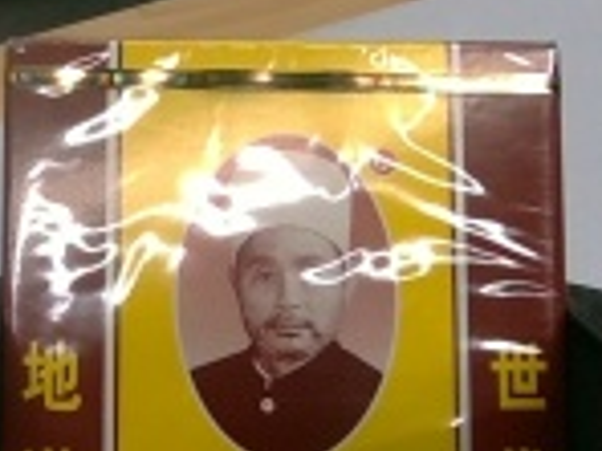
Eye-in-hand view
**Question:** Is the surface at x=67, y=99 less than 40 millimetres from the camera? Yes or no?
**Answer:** no

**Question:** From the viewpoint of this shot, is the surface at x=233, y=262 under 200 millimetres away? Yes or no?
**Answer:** yes

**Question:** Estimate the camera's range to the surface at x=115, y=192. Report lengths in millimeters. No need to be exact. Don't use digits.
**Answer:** eighty-eight millimetres

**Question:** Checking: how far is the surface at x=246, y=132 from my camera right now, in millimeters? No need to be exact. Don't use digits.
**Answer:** ninety-one millimetres

